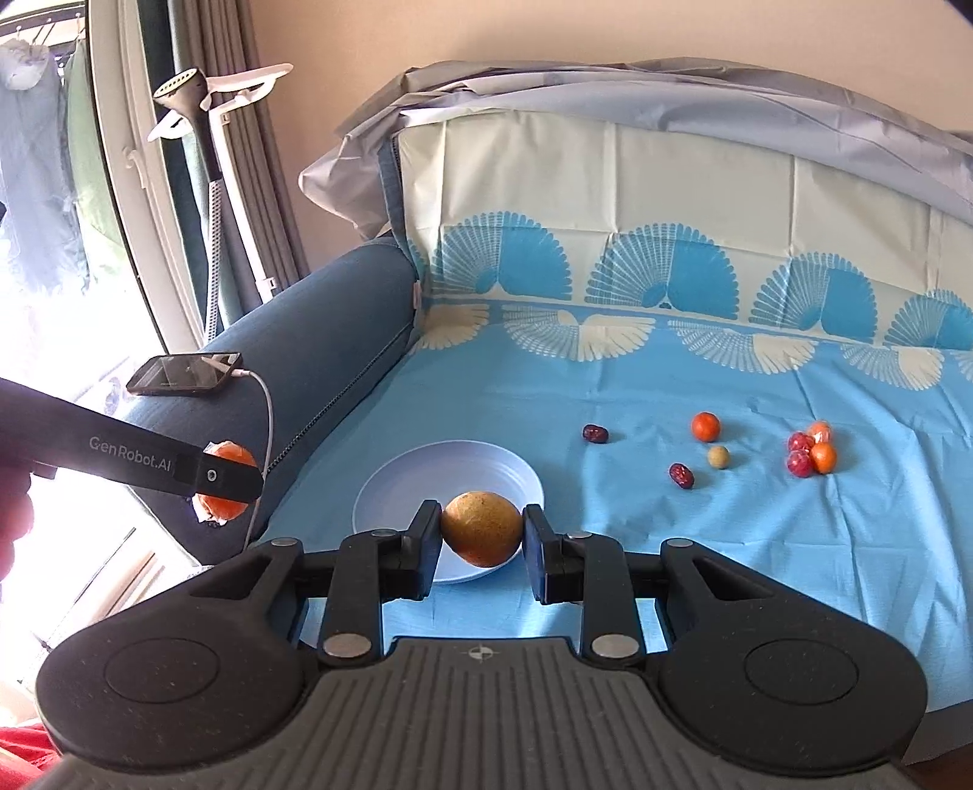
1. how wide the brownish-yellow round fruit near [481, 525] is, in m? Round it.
~0.02 metres
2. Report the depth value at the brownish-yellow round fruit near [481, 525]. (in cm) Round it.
~12 centimetres
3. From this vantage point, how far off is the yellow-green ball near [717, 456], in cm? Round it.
~46 centimetres
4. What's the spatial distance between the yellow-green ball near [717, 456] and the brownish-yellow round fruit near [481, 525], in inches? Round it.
~17 inches
